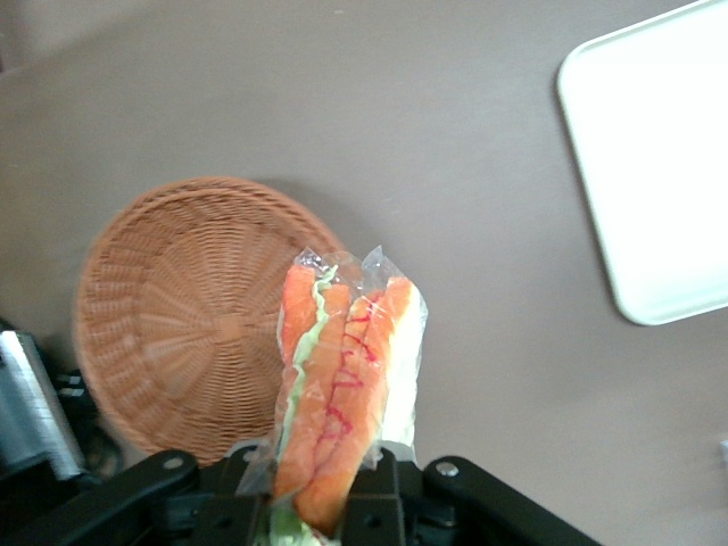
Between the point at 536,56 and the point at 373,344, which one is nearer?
the point at 373,344

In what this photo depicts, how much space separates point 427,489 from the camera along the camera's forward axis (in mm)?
107

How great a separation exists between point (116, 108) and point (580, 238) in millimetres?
481

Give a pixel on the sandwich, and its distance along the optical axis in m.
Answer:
(342, 388), 0.114 m

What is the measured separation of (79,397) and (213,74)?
14.43 inches

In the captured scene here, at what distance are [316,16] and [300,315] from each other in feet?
1.250

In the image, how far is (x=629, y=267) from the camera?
16.25 inches

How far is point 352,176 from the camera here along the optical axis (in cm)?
43.3

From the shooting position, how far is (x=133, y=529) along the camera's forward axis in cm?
9.2

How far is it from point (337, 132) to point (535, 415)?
345mm

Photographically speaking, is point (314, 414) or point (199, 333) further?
point (199, 333)

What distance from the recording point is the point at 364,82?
0.421m

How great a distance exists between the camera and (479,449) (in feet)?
1.493

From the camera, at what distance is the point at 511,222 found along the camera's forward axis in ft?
1.386

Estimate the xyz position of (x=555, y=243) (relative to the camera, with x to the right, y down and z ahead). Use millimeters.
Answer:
(180, -33, 421)

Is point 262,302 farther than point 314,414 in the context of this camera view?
Yes

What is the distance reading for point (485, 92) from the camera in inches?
16.15

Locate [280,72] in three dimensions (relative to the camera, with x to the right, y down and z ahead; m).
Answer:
(-0.084, -0.202, 0.428)
